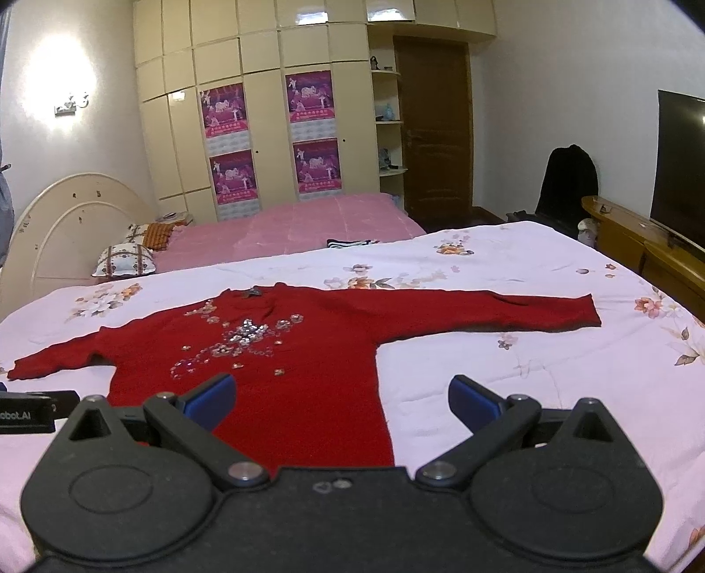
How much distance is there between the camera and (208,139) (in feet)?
7.824

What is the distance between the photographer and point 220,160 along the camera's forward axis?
2.498 m

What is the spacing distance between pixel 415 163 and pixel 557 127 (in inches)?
61.82

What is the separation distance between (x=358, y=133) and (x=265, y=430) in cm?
272.7

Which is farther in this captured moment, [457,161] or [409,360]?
[457,161]

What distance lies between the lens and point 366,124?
2.529 metres

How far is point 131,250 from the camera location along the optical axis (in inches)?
61.09

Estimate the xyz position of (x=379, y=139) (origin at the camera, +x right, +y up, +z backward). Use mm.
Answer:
(321, 1590, -2940)

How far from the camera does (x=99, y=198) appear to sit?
1632mm

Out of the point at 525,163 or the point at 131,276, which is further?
the point at 525,163

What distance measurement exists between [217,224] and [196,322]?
6.201ft

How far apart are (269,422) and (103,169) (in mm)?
2389

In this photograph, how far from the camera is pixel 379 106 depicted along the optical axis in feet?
9.082

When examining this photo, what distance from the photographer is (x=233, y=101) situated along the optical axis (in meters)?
2.251

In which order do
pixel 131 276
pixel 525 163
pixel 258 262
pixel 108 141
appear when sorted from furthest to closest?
pixel 525 163, pixel 108 141, pixel 131 276, pixel 258 262

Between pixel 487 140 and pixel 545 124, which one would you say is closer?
pixel 545 124

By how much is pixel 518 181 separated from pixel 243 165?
2.515 meters

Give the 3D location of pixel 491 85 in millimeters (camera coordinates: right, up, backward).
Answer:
(1435, 2142, -2512)

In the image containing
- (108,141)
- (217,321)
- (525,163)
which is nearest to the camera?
(217,321)

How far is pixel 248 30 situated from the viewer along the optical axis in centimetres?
193.2

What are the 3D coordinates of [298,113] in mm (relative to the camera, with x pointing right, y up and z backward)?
(-396, 1567, -2401)

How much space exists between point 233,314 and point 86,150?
2068 mm

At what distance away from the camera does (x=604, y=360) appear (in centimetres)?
37.1
